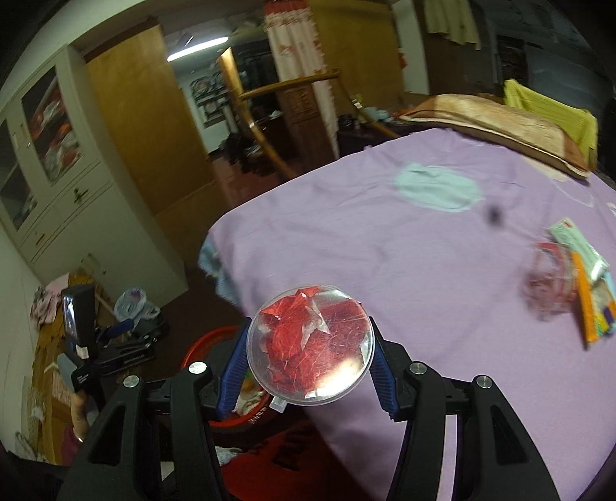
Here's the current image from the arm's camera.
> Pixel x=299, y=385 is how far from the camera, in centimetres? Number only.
9.0
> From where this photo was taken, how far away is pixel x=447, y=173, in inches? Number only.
13.9
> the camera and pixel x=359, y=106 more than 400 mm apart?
Yes
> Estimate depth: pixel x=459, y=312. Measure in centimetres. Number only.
18.6
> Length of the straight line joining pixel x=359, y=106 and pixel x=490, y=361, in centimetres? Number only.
114.3
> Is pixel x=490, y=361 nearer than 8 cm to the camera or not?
No
